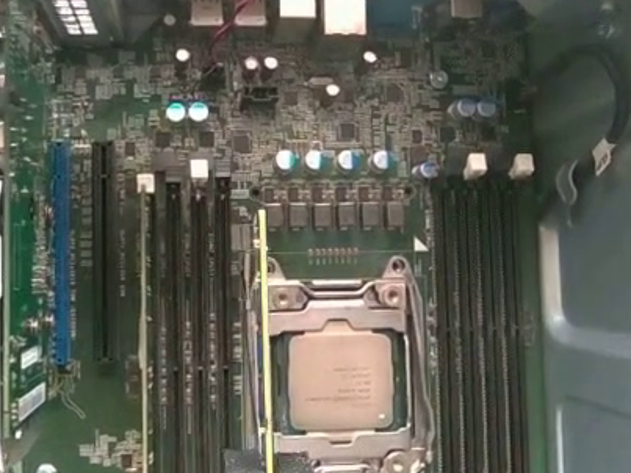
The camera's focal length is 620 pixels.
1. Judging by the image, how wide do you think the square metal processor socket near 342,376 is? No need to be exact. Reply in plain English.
The estimated width of the square metal processor socket near 342,376 is 4 cm.
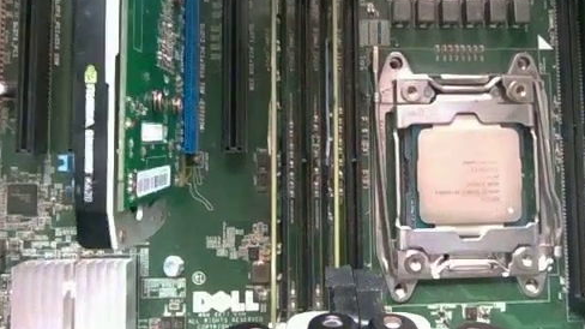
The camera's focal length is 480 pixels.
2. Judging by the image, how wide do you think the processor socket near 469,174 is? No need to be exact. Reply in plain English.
The estimated width of the processor socket near 469,174 is 4 cm.
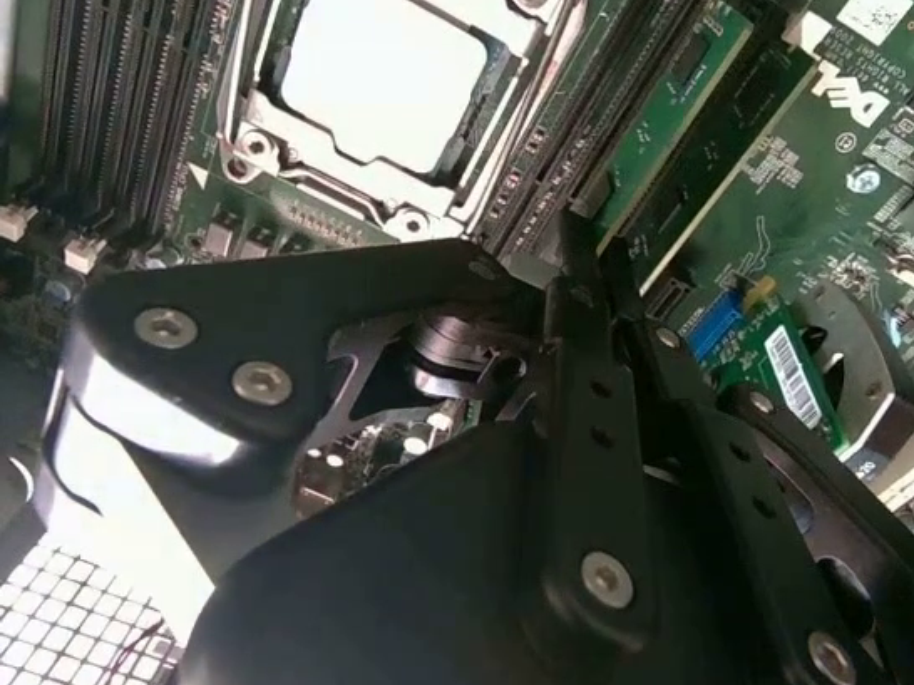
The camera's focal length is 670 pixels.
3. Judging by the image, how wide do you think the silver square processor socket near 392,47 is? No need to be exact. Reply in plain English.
The estimated width of the silver square processor socket near 392,47 is 4 cm.
